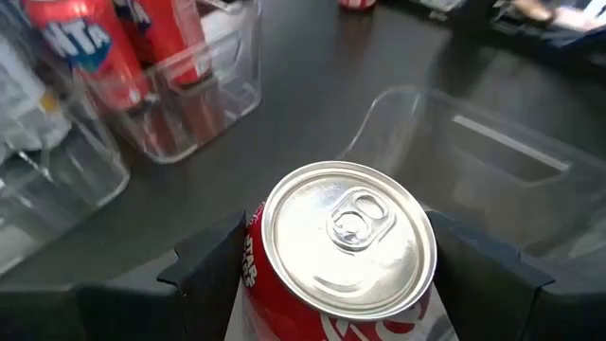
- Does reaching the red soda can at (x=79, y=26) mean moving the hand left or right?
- My answer: left.
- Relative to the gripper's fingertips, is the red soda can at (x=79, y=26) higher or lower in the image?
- In the image, the red soda can at (x=79, y=26) appears higher than the gripper's fingertips.
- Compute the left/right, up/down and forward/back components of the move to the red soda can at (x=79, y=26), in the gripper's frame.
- Move the gripper 0.212 m left, 0.086 m up and 0.199 m forward.
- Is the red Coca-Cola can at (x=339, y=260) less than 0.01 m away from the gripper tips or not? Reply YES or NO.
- NO
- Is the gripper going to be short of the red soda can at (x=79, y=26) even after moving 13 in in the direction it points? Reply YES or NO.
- NO
